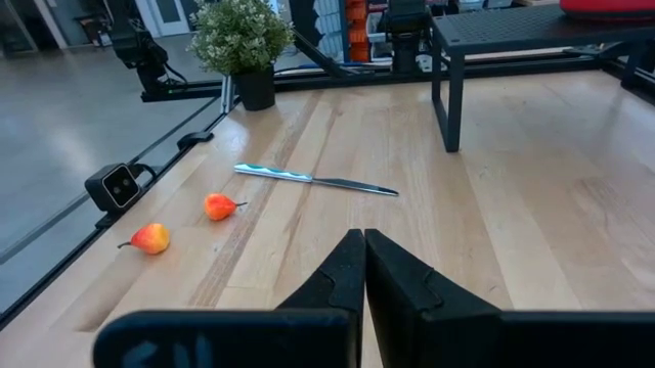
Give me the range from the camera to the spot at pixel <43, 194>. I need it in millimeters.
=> 2249 mm
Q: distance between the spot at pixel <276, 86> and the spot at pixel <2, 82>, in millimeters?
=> 6169 mm
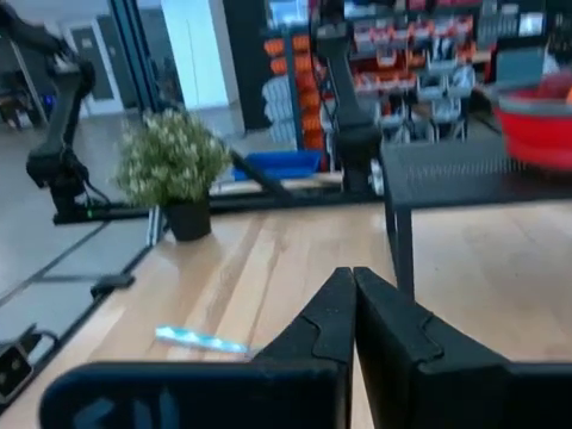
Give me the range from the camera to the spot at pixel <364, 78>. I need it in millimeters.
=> 2226 mm
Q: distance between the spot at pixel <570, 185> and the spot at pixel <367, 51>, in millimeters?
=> 2064 mm
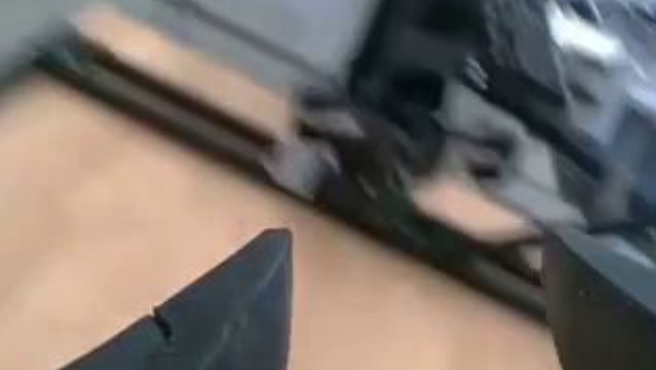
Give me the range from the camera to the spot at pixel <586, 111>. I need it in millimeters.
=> 1077 mm
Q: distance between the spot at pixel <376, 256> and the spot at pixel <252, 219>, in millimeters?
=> 145 mm
